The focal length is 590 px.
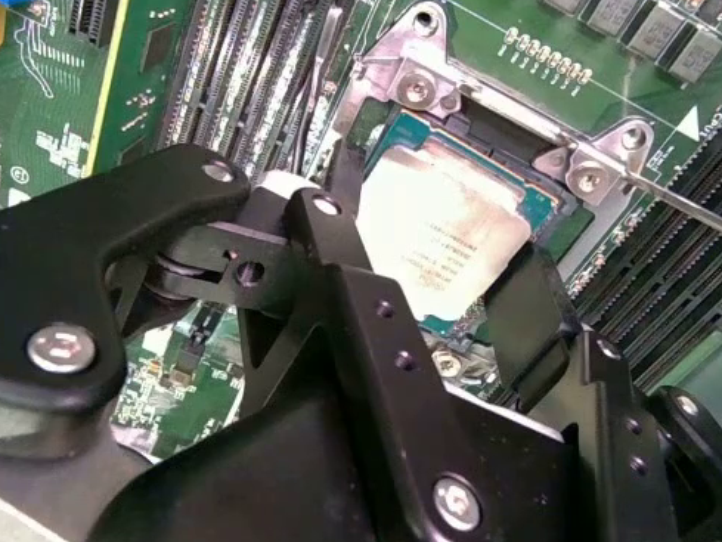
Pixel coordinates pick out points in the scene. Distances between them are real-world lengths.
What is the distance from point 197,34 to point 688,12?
0.109m

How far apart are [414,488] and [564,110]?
104 millimetres

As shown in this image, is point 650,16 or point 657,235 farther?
point 657,235

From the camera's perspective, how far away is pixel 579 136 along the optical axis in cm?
13.7

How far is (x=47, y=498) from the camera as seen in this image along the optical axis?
0.061 metres

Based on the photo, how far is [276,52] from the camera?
0.136 metres

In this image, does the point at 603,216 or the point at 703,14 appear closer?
the point at 703,14

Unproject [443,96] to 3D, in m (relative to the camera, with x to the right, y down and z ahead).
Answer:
(0.019, -0.041, 0.135)

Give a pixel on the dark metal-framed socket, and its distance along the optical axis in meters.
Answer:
(409,77), 0.130 meters

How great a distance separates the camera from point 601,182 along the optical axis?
0.138 meters

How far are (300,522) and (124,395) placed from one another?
174mm

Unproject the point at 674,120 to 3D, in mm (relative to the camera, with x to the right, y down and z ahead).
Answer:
(74, -35, 133)

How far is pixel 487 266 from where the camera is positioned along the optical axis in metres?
0.153

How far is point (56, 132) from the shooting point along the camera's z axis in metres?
0.159

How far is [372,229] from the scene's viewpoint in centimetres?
15.1

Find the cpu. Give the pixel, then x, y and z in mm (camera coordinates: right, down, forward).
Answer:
(440,229), at (20, -10, 148)

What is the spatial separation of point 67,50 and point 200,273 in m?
0.078

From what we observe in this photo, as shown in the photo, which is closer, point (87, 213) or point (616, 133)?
point (87, 213)

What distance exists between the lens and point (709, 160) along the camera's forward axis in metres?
0.133
